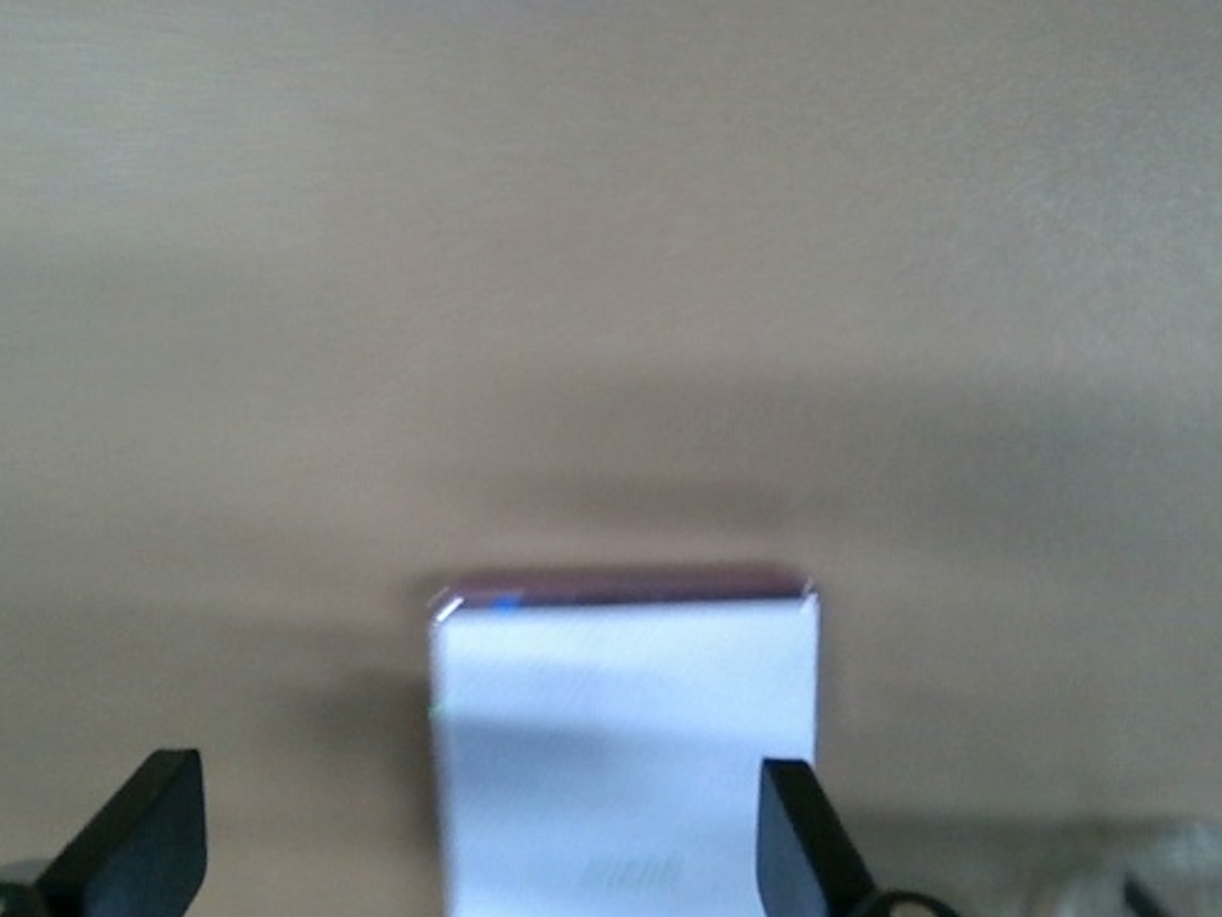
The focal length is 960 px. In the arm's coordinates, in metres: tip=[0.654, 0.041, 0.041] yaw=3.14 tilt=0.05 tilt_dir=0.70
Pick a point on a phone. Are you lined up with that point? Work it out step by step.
Phone: at (609, 706)
Spot straight below the gripper: (503, 709)
Gap right in the picture ≈ 0.021 m
Gap up in the picture ≈ 0.000 m
Picture right, in the arm's axes = (cos(yaw), sin(yaw)) = (cos(3.14), sin(3.14)) = (-1.000, 0.002)
Picture up, in the arm's axes = (-sin(yaw), cos(yaw)) = (-0.002, -1.000)
Move = gap right × picture right + gap up × picture up = 0.021 × (-1.000, 0.002) + 0.000 × (-0.002, -1.000) = (-0.021, 0.000) m
New position = tip + move = (0.654, 0.041) + (-0.021, 0.000) = (0.633, 0.041) m
Length of the move = √((-0.021)² + 0.000²) = 0.021 m
Lined up (within 0.02 m)? 0.021 ≥ 0.02, so no
